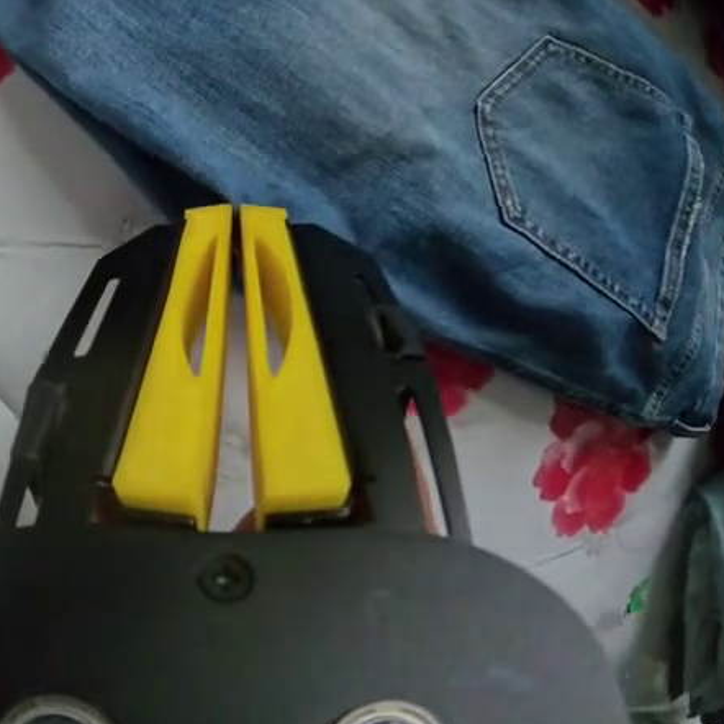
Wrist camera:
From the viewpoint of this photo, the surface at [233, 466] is 22.1 centimetres away.
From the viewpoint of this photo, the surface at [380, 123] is 20.1 centimetres away.
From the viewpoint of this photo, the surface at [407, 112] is 20.8 centimetres away.
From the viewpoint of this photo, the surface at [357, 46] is 19.8 centimetres away.
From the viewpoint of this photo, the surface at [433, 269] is 22.4 centimetres away.
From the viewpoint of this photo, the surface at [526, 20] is 23.7 centimetres away.
